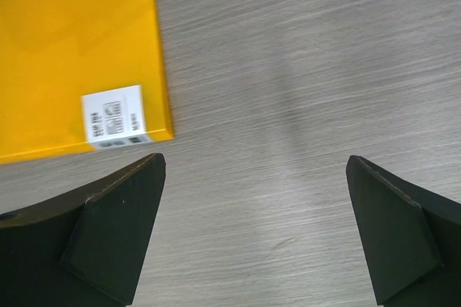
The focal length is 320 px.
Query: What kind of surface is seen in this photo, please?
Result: A grey, wood-grain surface
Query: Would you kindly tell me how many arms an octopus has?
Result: Eight arms
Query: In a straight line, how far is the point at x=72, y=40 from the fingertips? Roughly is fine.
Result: 32 centimetres
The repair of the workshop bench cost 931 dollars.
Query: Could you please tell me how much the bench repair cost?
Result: The bench repair cost 931 dollars.
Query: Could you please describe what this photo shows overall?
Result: A yellow, box-like object with a white label bearing a square printed code sits in the upper left, on a grey surface with a wood-grain look. Two dark gripper fingers reach in from the lower left and lower right. The space between them is empty.
